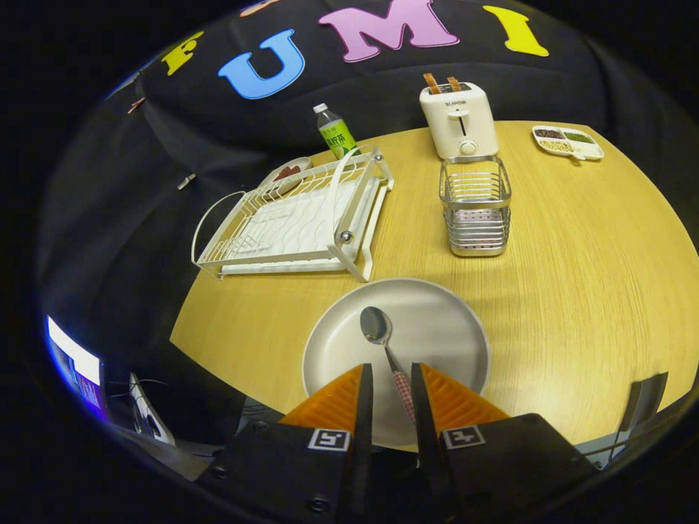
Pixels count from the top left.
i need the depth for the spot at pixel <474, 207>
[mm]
Somewhere near 210 mm.
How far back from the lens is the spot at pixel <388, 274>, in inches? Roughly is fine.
It's roughly 13 in from the lens.
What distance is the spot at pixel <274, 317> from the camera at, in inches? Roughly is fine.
It's roughly 16 in from the lens.
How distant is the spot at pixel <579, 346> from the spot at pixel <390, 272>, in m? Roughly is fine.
~0.27 m
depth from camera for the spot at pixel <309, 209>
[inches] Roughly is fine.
Its depth is about 21 in.
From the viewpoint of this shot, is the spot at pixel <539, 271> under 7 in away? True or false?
false
